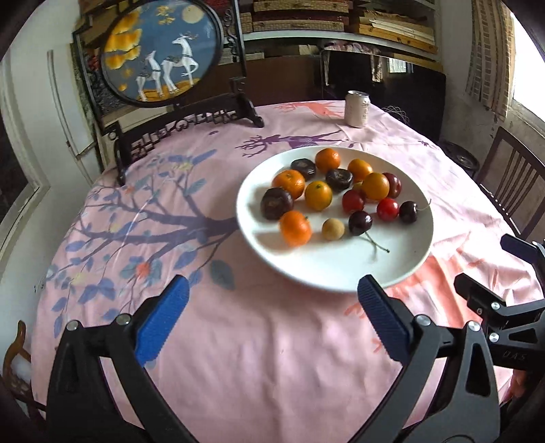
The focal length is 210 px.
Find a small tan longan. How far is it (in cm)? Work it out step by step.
Position in the image: (333, 229)
Endpoints: (321, 229), (345, 229)
Size in the image = 345 - 321 = 24 px
True size ≈ 2.7 cm
Depth = focal length · true size / size in the image = 210 · 2.7 / 24 = 23.6 cm
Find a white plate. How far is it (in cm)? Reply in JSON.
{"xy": [341, 273], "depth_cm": 20.4}
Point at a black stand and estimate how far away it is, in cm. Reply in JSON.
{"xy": [221, 106], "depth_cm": 48.6}
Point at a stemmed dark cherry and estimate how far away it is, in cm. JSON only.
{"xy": [360, 222], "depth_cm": 22.2}
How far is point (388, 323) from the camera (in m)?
0.07
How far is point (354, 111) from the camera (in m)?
0.44
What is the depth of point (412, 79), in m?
1.26
